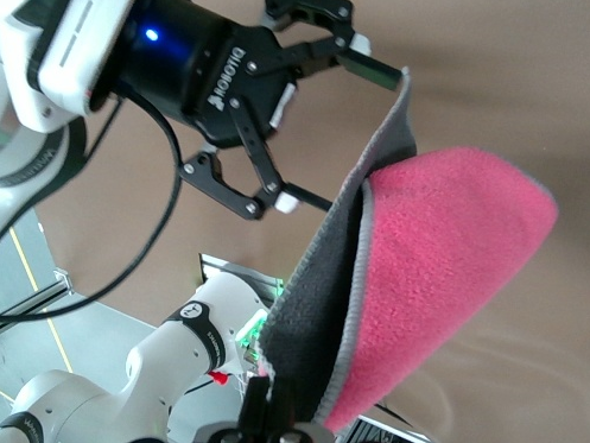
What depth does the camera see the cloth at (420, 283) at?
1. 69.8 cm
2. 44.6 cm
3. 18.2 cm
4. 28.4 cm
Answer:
3. 18.2 cm
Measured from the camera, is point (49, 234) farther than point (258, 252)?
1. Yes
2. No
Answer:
1. Yes
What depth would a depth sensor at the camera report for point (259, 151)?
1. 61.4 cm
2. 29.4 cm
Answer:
2. 29.4 cm
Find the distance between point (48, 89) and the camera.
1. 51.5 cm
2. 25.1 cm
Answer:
2. 25.1 cm
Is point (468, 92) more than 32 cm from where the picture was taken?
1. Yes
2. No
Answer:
1. Yes
